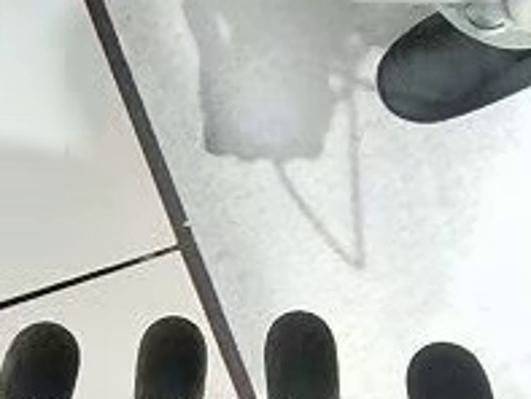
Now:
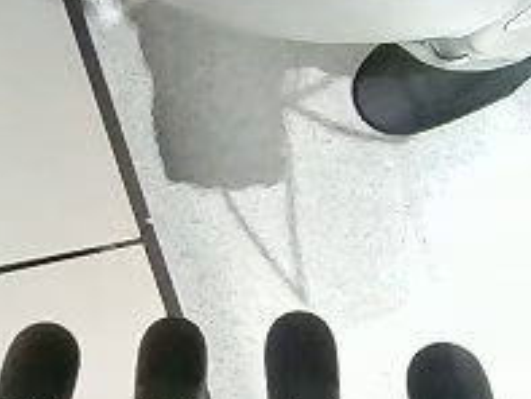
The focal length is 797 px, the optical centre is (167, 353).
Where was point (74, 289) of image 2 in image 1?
[116, 301]
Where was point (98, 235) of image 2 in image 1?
[136, 245]
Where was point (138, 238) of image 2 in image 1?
[176, 244]
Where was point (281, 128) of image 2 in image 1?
[313, 126]
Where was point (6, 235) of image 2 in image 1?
[48, 257]
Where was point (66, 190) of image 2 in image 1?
[103, 205]
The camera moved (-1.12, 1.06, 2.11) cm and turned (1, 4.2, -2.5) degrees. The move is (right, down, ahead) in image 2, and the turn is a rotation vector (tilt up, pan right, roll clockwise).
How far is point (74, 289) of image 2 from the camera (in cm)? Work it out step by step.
In image 1: (116, 301)
Lens distortion: small
Corrected for the turn = (116, 301) rotated by (-1, -4.2, 2.5) degrees = (59, 311)
Parallax in y = 311 − 289 = 22 px
Pixels from centre = 311 − 353 = -42 px
Depth = (focal length × move down − pixels from centre × move ahead) / parallax = (797 × 1.06 − (-42) × 2.11) / 22 = (844.82 − (-88.62)) / 22 = 933.44 / 22 = 42.4 cm
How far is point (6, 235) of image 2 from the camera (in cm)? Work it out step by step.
In image 1: (48, 257)
Lens distortion: small
Corrected for the turn = (48, 257) rotated by (-1, -4.2, 2.5) degrees = (-8, 263)
Parallax in y = 263 − 235 = 28 px
Pixels from centre = 263 − 353 = -90 px
Depth = (focal length × move down − pixels from centre × move ahead) / parallax = (797 × 1.06 − (-90) × 2.11) / 28 = (844.82 − (-189.9)) / 28 = 1034.72 / 28 = 37.0 cm
